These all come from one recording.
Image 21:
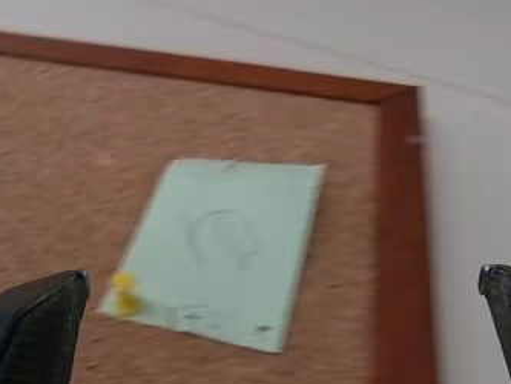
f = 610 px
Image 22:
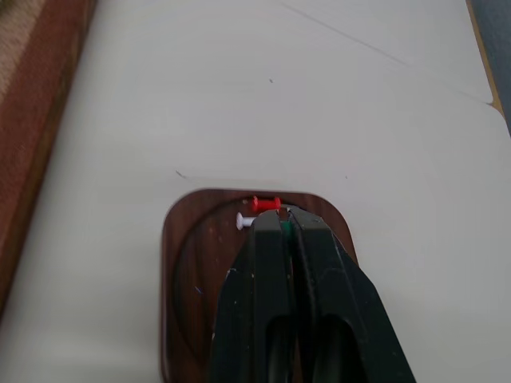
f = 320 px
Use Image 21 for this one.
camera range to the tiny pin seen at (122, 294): 6.4 inches.
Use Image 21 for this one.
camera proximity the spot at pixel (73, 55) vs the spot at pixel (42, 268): The spot at pixel (42, 268).
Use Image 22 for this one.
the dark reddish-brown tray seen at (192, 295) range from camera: 4.7 inches.
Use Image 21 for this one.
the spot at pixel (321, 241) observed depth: 7.3 inches.
